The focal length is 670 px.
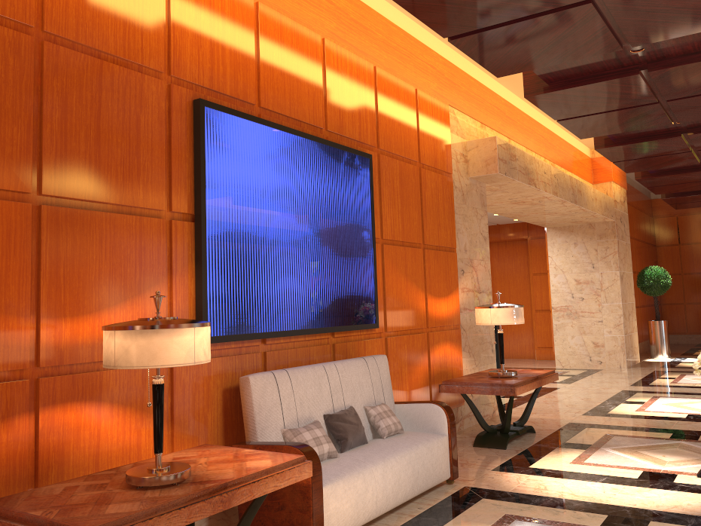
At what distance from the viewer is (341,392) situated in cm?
456

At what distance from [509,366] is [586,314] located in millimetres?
1857

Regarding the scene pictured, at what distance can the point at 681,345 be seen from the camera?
17.6 metres

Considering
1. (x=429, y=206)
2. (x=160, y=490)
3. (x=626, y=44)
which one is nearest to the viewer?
(x=160, y=490)

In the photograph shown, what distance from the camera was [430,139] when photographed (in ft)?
22.1

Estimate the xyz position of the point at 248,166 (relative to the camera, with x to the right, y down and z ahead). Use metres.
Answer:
(-0.66, -0.62, 4.27)

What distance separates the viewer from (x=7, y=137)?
2.97 m

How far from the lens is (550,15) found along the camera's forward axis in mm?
4600

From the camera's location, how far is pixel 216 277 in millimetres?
3971

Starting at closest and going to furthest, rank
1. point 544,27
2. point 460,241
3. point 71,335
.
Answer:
point 71,335 < point 544,27 < point 460,241

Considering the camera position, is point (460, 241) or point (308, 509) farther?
point (460, 241)

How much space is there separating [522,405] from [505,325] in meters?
7.03

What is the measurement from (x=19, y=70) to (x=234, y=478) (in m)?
2.09

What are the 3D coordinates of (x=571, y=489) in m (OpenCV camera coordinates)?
(1.54, 1.57, 4.72)

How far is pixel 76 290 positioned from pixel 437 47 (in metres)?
5.15

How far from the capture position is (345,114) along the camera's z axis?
17.7 ft

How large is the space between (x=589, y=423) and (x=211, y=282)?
16.1 ft

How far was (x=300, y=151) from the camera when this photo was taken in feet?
15.6

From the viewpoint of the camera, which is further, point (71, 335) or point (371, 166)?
point (371, 166)

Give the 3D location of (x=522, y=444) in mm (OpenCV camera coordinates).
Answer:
(1587, 1664, 6238)

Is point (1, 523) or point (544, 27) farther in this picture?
point (544, 27)

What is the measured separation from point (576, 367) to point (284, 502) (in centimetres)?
1046

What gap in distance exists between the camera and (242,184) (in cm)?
421
